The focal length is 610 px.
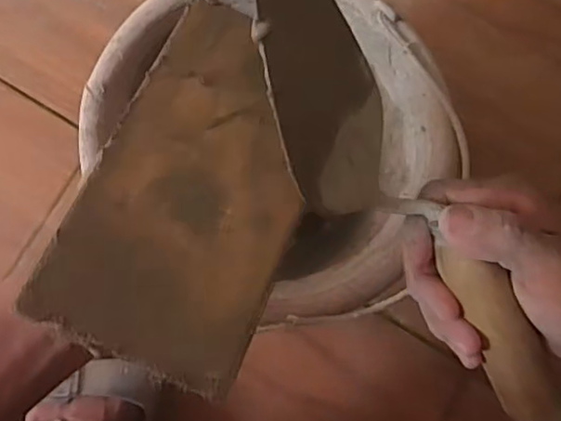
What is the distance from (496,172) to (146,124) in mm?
426

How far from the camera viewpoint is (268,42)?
24.5 centimetres

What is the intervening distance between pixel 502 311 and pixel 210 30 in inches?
7.62

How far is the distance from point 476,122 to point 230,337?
0.442 meters

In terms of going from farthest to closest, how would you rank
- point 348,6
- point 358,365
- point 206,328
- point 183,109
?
point 358,365 > point 348,6 > point 183,109 > point 206,328

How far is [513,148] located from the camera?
1.932 feet

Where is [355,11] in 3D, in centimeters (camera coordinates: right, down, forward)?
(5.3, -14.1, 42.5)

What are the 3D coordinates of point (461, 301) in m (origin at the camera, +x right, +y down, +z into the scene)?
(0.087, 0.043, 0.301)

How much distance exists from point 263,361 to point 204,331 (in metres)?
0.343

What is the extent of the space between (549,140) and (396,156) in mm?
199

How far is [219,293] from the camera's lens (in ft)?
0.774

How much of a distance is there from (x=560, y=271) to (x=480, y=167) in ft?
1.116

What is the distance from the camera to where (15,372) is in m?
0.273

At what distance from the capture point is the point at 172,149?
0.256 metres

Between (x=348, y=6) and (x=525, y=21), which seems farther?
(x=525, y=21)

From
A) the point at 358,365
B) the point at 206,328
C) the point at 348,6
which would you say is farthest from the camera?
the point at 358,365

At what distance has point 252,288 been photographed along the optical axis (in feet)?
0.797

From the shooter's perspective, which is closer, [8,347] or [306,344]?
[8,347]

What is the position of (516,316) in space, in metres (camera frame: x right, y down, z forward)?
(0.113, 0.050, 0.301)

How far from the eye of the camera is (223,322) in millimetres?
231

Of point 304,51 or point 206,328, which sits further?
point 304,51

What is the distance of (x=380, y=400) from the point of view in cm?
55.8

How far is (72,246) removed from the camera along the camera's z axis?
227mm
